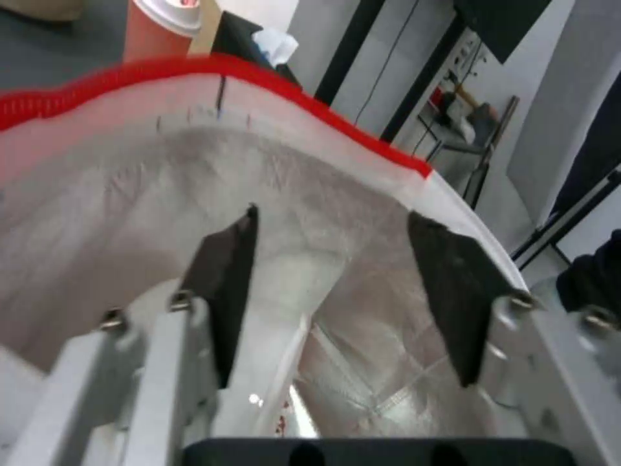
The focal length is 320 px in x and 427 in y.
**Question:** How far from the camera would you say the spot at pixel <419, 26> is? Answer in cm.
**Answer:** 103.4 cm

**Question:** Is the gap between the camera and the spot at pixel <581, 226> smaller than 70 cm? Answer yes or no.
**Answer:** No

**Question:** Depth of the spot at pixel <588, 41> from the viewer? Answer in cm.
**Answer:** 113.1 cm

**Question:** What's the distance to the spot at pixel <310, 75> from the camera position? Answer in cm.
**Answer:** 96.6 cm

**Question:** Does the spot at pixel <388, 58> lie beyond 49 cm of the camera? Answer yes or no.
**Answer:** Yes

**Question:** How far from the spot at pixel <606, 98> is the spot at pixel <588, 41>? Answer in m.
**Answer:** 0.202 m

